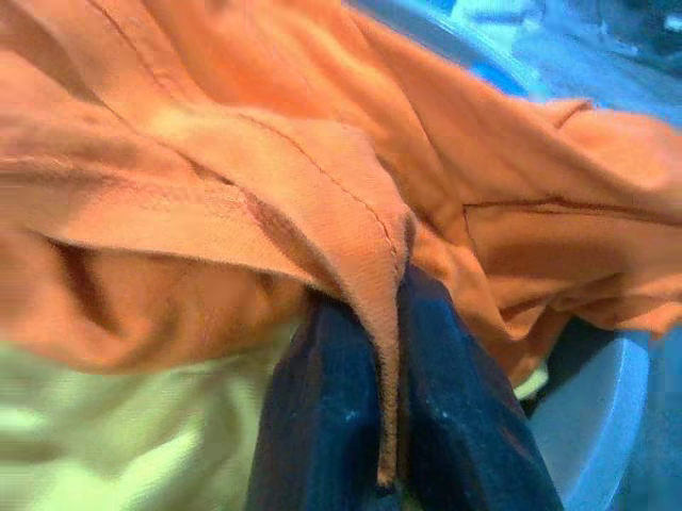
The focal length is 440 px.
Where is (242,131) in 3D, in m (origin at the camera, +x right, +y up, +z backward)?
(-0.022, 0.027, -0.092)

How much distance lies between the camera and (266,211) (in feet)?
0.258

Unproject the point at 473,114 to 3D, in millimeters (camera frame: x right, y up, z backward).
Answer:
(40, 45, -133)

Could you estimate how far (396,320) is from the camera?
2.76 inches

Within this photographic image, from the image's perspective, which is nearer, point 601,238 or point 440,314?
point 440,314

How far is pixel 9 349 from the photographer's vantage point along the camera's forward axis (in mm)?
86

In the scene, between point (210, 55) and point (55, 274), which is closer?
point (55, 274)

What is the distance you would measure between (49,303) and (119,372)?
19 mm

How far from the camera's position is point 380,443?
0.210 feet

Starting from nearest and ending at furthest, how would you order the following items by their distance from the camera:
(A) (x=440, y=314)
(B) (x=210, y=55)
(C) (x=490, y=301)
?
(A) (x=440, y=314) < (B) (x=210, y=55) < (C) (x=490, y=301)

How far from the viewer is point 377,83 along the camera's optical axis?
141 millimetres

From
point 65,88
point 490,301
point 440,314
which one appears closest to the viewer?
point 440,314

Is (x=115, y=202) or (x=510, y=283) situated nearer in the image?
(x=115, y=202)

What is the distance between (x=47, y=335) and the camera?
84 mm

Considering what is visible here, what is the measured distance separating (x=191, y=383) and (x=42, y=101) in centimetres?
6.8

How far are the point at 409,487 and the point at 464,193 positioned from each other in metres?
0.101

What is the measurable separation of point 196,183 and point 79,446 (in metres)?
0.064

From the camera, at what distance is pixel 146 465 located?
94 millimetres

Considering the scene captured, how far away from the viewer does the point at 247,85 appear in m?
0.123

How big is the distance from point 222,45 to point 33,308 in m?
0.082

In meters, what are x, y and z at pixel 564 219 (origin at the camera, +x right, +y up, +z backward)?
(0.069, 0.012, -0.137)

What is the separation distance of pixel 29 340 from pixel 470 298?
0.385ft

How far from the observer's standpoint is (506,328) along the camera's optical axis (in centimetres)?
15.1
